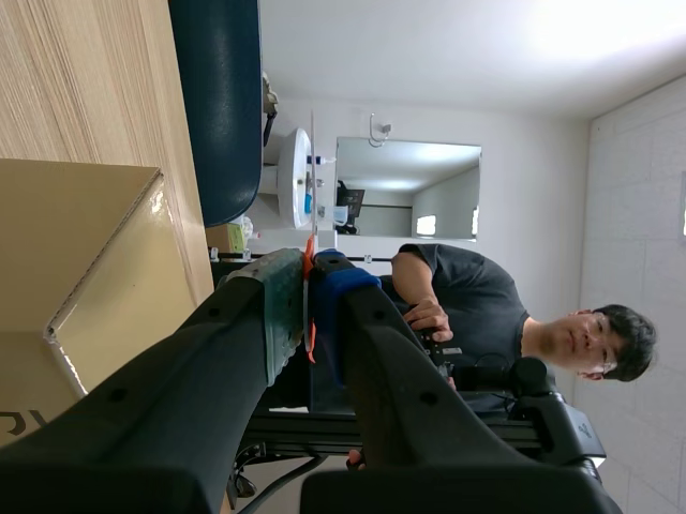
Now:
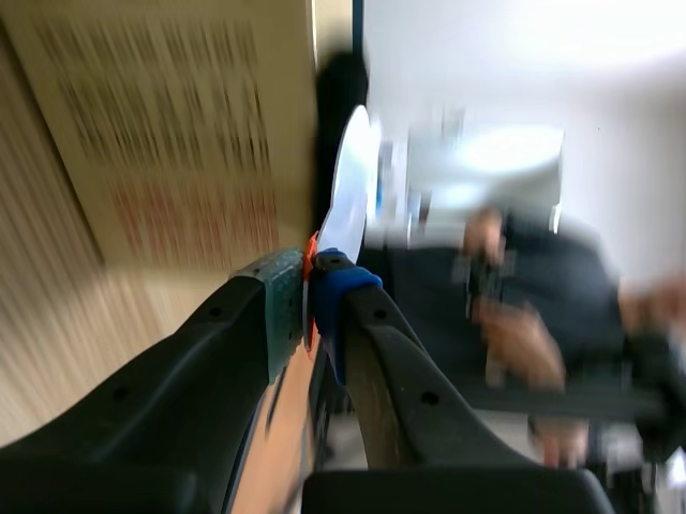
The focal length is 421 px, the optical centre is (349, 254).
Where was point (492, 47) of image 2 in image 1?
[411, 70]
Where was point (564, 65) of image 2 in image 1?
[477, 89]
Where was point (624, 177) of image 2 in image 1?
[531, 191]
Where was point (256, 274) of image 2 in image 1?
on the gripper
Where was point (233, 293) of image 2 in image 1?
on the gripper
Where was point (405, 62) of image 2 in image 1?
[329, 79]
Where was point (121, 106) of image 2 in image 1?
out of view
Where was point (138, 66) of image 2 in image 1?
out of view
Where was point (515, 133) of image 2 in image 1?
[435, 147]
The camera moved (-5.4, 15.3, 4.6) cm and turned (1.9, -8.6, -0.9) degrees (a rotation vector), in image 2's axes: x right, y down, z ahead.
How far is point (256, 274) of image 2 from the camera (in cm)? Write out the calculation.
Same point in image 1: it moves with the camera, so can't triangulate
Depth ≈ 9.6 cm
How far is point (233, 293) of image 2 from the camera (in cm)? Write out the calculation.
Same point in image 1: it moves with the camera, so can't triangulate
Depth ≈ 8.7 cm
